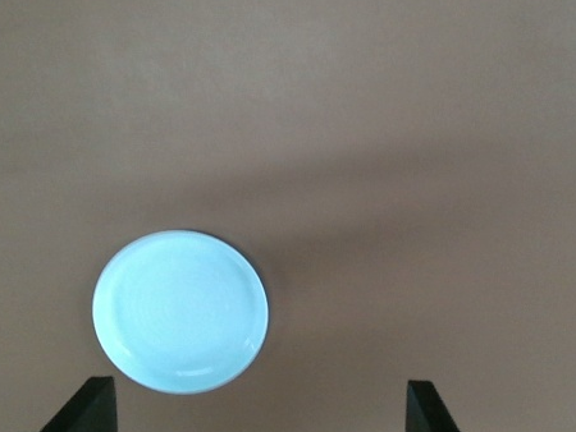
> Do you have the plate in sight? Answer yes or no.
yes
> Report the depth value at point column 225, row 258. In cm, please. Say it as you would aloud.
fifty-four centimetres
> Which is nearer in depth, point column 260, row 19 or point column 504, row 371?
point column 260, row 19
